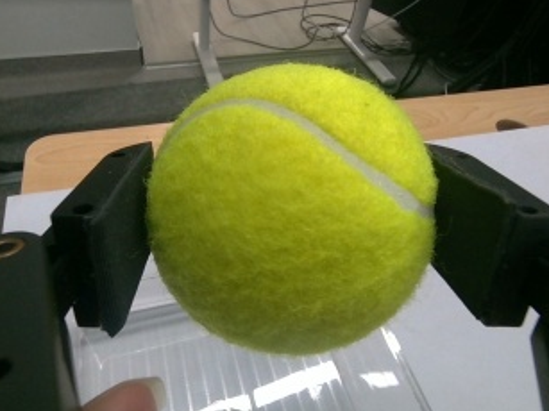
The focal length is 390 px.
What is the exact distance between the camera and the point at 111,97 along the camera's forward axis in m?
1.51

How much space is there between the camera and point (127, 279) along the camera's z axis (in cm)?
8.7

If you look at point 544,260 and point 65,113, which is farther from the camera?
point 65,113

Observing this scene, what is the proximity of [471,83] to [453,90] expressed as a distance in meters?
0.07

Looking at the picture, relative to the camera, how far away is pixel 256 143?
0.259 ft

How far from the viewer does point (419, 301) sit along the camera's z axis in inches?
11.17

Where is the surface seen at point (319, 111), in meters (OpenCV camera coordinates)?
(0.009, -0.020, 0.081)

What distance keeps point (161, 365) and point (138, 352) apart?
16 millimetres

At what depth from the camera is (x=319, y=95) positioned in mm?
84

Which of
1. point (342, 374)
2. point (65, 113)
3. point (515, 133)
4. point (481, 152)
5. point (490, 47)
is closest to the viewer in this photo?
point (342, 374)

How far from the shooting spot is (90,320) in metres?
0.08

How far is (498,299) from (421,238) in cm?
2.0

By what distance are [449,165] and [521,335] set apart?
24.4 cm

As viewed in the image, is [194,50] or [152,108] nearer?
[152,108]

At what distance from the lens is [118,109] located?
1.47 meters

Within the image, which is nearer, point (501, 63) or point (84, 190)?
point (84, 190)

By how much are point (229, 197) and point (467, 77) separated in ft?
5.73

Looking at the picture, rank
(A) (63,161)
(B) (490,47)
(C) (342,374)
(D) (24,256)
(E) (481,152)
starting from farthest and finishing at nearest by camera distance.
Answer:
(B) (490,47), (E) (481,152), (A) (63,161), (C) (342,374), (D) (24,256)

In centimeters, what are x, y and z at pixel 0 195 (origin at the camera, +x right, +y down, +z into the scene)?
(-80.9, -2.9, 110.9)

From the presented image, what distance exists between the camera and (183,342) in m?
0.24

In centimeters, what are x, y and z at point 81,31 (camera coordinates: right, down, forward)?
(-78.1, -70.5, 152.6)

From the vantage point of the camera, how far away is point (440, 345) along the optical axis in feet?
0.86

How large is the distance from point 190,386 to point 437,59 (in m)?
2.14
